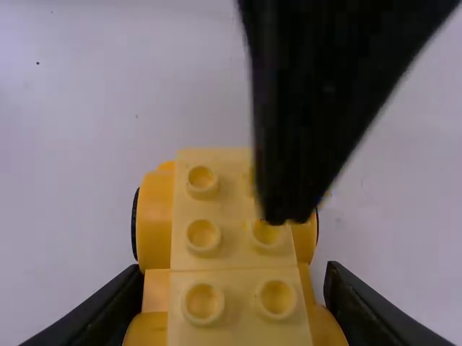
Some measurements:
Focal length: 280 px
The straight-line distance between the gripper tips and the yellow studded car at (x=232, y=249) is 3.3 cm.
